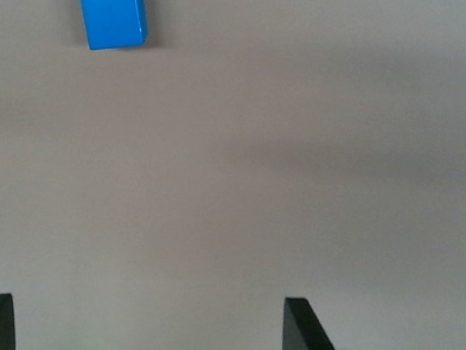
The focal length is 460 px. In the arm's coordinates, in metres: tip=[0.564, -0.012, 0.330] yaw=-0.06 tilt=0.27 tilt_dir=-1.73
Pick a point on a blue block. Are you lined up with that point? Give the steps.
Blue block: pixel (114, 11)
Where the gripper would land: (178, 78)
Gap right in the image: about -0.054 m
Gap up in the image: about 0.073 m
Image right, in the arm's axes = (cos(yaw), sin(yaw)) = (cos(-0.06), sin(-0.06)) = (0.998, -0.060)
Image up, in the arm's axes = (-sin(yaw), cos(yaw)) = (0.060, 0.998)
Move = gap right * image right + gap up * image up = -0.054 * (0.998, -0.060) + 0.073 * (0.060, 0.998) = (-0.050, 0.076) m
Goal = tip + move = (0.564, -0.012) + (-0.050, 0.076) = (0.514, 0.064) m
Length of the move = sqrt((-0.050)^2 + 0.076^2) = 0.091 m
Lined up (within 0.02 m)? 0.091 >= 0.02, so no
